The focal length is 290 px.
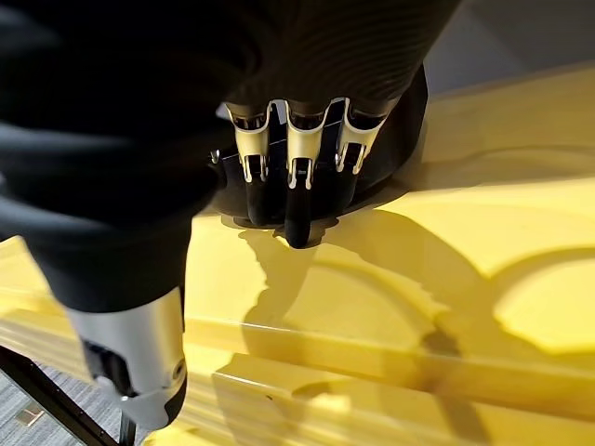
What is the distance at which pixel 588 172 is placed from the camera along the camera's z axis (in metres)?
0.14

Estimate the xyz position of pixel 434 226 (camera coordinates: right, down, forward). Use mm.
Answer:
(75, -5, 147)

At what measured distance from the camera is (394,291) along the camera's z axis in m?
0.12

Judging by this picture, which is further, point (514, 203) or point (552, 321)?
point (514, 203)

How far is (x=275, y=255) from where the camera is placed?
16.2 centimetres

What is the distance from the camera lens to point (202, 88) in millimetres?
51

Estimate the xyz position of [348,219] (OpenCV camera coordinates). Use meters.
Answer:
(0.037, -0.010, 0.167)

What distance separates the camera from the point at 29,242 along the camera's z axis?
0.05 m

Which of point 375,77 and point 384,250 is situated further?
point 384,250

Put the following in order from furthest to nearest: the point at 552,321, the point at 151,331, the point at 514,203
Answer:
the point at 514,203 → the point at 552,321 → the point at 151,331

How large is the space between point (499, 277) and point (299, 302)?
0.08 m

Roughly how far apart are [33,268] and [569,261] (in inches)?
13.37

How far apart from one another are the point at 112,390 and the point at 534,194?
0.619 ft

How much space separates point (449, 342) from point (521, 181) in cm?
10.5

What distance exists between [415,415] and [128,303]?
8.3 cm

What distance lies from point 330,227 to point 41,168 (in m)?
0.14

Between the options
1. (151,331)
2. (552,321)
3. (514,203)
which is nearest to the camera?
(151,331)

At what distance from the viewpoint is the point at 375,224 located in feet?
0.52

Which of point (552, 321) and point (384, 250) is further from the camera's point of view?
point (384, 250)

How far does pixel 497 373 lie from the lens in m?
0.09

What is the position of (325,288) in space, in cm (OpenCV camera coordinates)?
(2.0, 2.4, 13.8)

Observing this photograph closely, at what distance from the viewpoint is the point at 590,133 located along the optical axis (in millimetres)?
163

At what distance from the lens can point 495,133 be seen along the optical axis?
193mm
